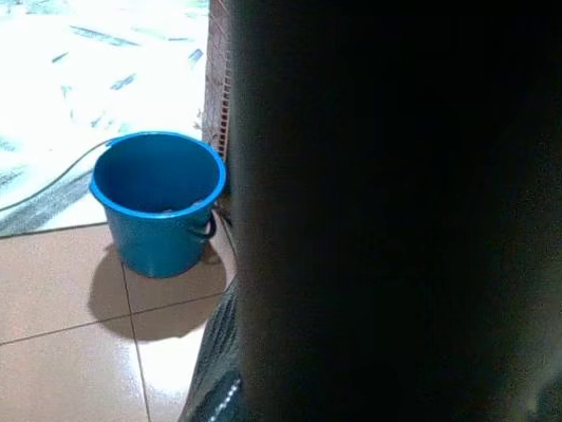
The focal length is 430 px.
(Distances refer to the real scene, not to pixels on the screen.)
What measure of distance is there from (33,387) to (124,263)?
29.6 cm

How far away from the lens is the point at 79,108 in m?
1.36

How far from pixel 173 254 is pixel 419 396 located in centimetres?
87.7

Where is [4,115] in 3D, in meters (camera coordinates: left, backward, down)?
(0.825, -1.274, -0.285)

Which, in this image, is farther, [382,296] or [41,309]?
[41,309]

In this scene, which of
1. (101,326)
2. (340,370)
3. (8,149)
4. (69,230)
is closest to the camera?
(340,370)

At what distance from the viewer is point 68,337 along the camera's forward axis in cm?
85.4

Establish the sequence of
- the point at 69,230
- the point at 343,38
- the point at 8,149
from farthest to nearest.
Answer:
the point at 8,149 → the point at 69,230 → the point at 343,38

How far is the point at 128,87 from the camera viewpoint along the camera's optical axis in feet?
4.86

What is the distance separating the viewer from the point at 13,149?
1183mm

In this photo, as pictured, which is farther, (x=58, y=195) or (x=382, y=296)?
(x=58, y=195)

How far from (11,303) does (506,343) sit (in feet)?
3.33

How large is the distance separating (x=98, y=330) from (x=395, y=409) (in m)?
0.92

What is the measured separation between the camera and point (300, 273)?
65 millimetres

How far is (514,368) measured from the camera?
7.4 centimetres

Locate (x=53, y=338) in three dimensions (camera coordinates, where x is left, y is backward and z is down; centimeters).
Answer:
(44.4, -84.8, 24.9)

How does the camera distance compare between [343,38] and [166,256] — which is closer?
[343,38]

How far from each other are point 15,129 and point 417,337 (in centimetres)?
143.8

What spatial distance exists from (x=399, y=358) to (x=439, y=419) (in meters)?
0.02

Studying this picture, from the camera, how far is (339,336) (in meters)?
0.07

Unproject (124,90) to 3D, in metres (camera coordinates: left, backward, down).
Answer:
(0.539, -1.465, -0.416)

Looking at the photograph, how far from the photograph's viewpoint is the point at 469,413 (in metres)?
0.07

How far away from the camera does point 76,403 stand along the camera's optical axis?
78.2 centimetres
